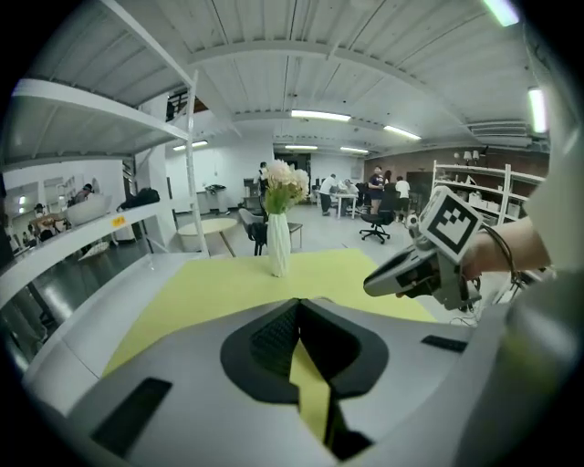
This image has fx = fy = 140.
[request] Distance of the spot at [272, 181] from the lens (metres)? A rough figure will do. Answer in JSON.
[reply] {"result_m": 0.4}
[request] Assess if the spot at [362, 160] is at a larger distance from the camera than the spot at [196, 268]. Answer in JSON.
[reply] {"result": true}
[request] Is the spot at [278, 247] nearer than 0.2 meters to the camera or not? Answer in JSON.
[reply] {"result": false}
[request] How far into the scene is the spot at [211, 197], counting from the camera (metres)? A rough figure will do. Answer in JSON.
[reply] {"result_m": 3.9}
[request] Can you tell if the spot at [217, 116] is more than 1 meter away from the camera? Answer in JSON.
[reply] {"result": true}
[request] Looking at this photo, what's the depth of the spot at [318, 121] (metres)? A rough figure will do. Answer in JSON.
[reply] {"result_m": 3.0}
